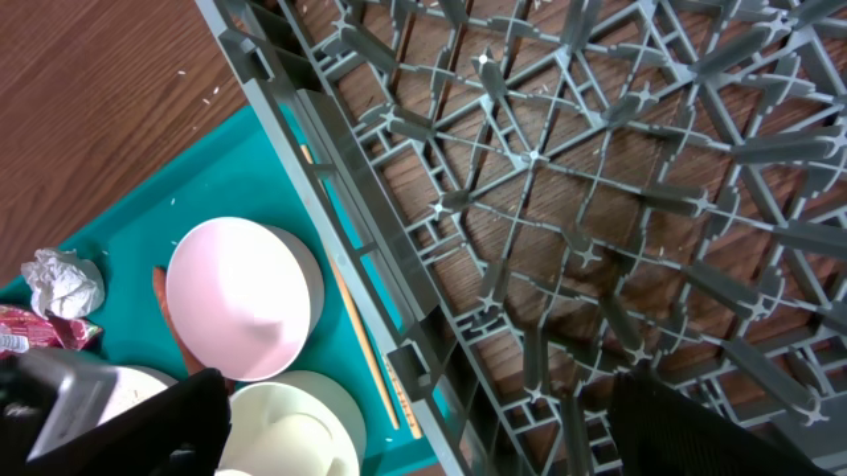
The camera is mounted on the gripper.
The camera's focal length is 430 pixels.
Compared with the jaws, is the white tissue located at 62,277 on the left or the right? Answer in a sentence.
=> To reach the white tissue located at 62,277, the hand has to go left.
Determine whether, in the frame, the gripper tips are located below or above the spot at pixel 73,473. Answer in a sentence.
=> The gripper tips appear above the spot at pixel 73,473 in the frame.
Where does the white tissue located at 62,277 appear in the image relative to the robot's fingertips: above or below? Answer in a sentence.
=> The white tissue located at 62,277 appears above the robot's fingertips in the image.
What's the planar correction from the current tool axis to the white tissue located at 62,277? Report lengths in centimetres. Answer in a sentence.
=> Move the gripper 30.4 cm to the left and 11.0 cm down.
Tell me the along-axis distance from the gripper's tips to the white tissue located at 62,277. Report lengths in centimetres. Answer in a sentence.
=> Counting only the direction the gripper points, the white tissue located at 62,277 is ahead of the jaw tips by 23.9 cm.
